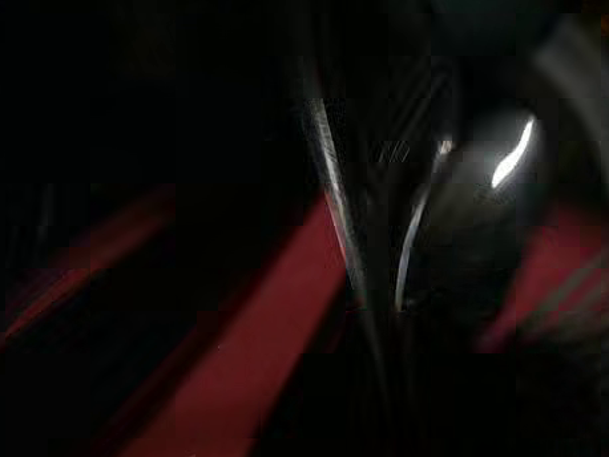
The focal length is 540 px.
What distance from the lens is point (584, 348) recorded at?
0.408ft

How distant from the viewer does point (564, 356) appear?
12.2 centimetres

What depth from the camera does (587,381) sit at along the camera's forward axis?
11.8 centimetres

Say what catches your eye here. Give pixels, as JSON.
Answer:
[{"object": "spoon bowl", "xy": [486, 194]}, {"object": "red plate", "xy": [254, 368]}]

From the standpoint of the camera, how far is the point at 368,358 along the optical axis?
80 mm

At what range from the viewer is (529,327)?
4.89 inches

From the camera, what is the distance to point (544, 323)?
4.96 inches

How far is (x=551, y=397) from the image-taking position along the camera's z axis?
0.114m
